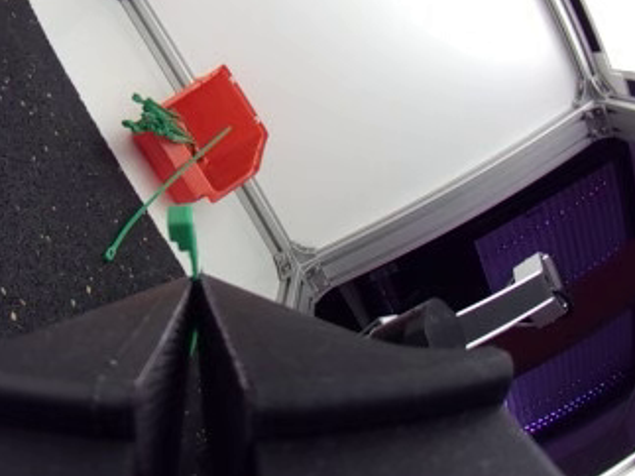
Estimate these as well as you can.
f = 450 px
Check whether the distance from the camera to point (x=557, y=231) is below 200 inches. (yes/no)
yes
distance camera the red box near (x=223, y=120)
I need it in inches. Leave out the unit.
28.0
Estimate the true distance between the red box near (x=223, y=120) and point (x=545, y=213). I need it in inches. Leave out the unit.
100.7
